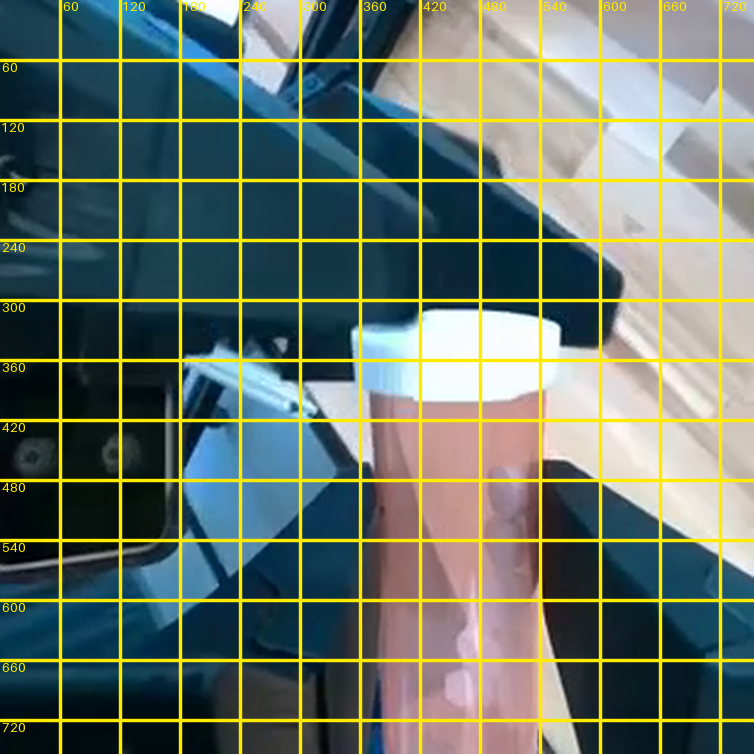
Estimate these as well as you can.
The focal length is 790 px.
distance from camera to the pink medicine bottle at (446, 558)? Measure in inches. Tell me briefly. Somewhere near 3.8 inches.
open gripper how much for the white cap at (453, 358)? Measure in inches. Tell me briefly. It's about 0.4 inches across.
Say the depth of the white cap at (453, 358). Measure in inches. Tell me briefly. I'd estimate 3.6 inches.
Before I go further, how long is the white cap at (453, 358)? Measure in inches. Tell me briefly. Roughly 1.0 inches.
